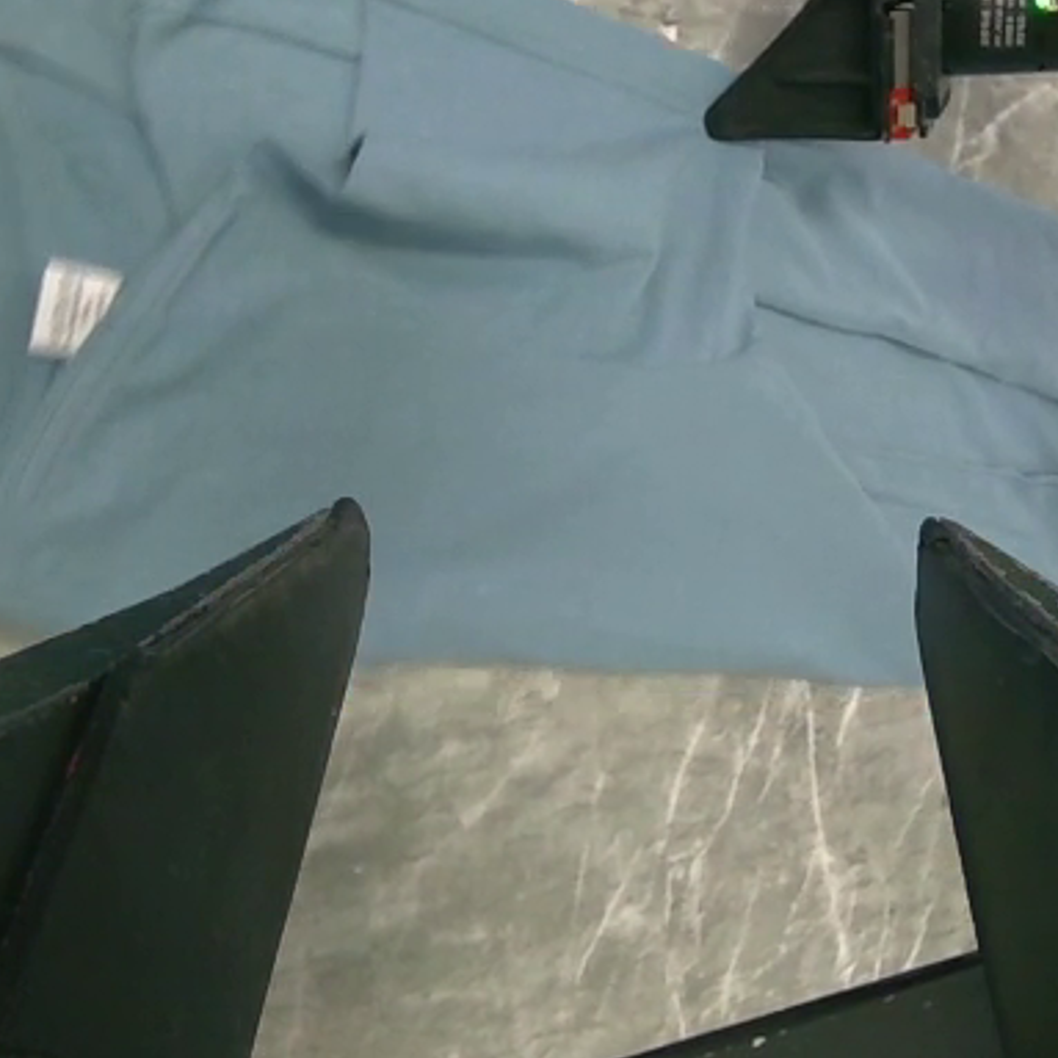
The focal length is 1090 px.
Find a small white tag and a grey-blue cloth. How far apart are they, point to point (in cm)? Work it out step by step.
Small white tag: pixel (73, 305), depth ≈ 31.3 cm
Grey-blue cloth: pixel (645, 382), depth ≈ 43.9 cm
Offset across the image ≈ 16.4 cm
Depth offset = 43.9 - 31.3 = 12.6 cm
Distance = sqrt(offset across the image^2 + depth offset^2) = sqrt(16.4^2 + 12.6^2) = 20.7 cm
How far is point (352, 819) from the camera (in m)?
0.345
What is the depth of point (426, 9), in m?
0.399
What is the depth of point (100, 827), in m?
0.082
